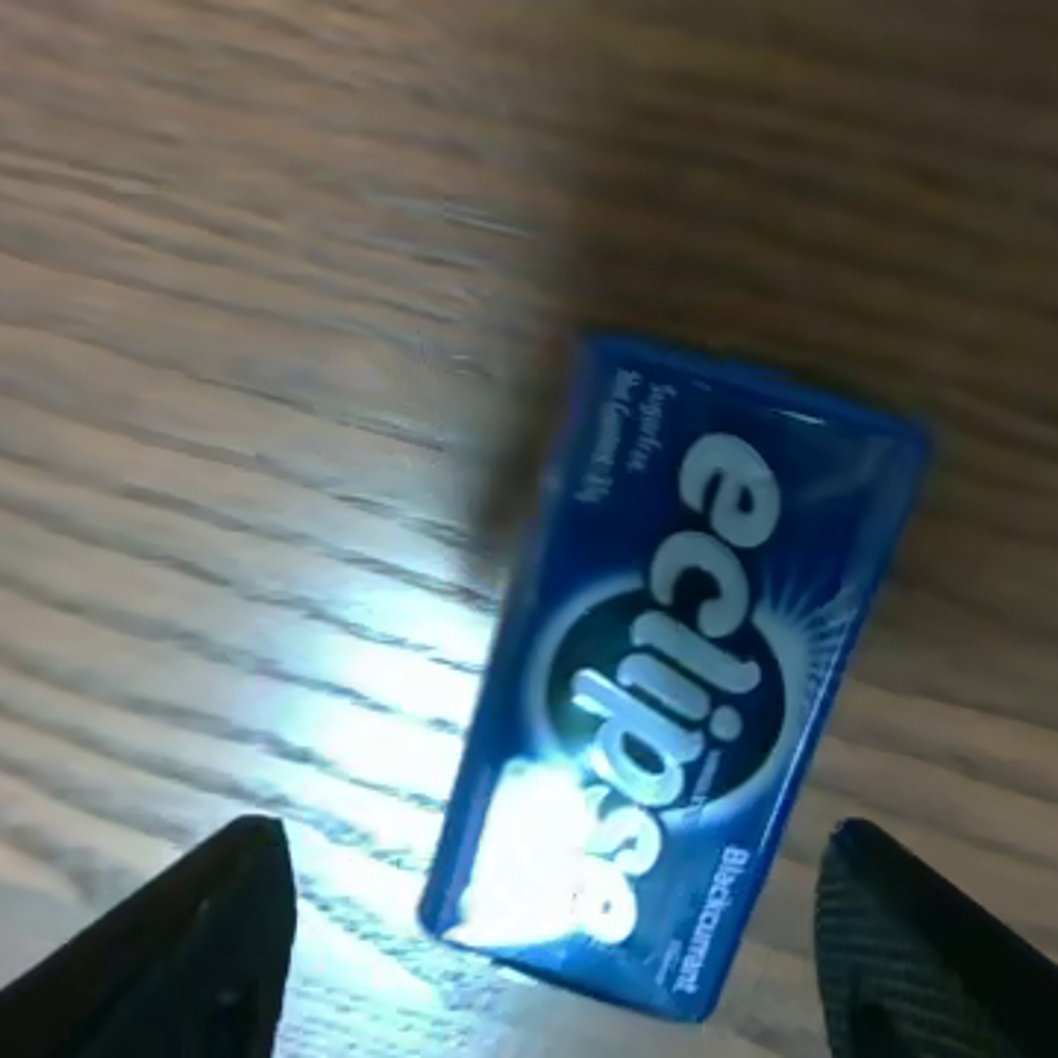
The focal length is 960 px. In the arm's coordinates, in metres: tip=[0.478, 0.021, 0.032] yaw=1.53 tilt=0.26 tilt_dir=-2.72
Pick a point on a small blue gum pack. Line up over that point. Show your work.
Small blue gum pack: pixel (686, 677)
Going straight down, the gripper lands at: (555, 789)
Gap right in the image ≈ 0.014 m
Gap up in the image ≈ 0.015 m
Image right, in the arm's axes = (cos(yaw), sin(yaw)) = (cos(1.53), sin(1.53)) = (0.041, 0.999)
Image up, in the arm's axes = (-sin(yaw), cos(yaw)) = (-0.999, 0.041)
Move = gap right · image right + gap up · image up = 0.014 · (0.041, 0.999) + 0.015 · (-0.999, 0.041) = (-0.014, 0.015) m
New position = tip + move = (0.478, 0.021) + (-0.014, 0.015) = (0.464, 0.036) m
Distance to move = √((-0.014)² + 0.015²) = 0.021 m
Lined up before the move (within 0.02 m)? 0.021 ≥ 0.02, so no
